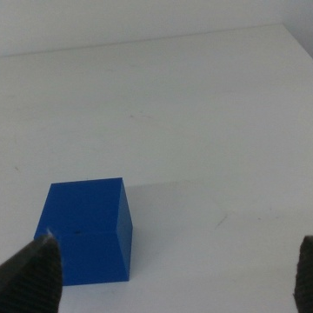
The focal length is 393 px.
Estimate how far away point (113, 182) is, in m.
0.277
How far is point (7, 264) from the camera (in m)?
0.093
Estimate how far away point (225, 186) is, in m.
0.335
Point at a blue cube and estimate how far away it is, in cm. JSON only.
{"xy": [85, 230], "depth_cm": 24.2}
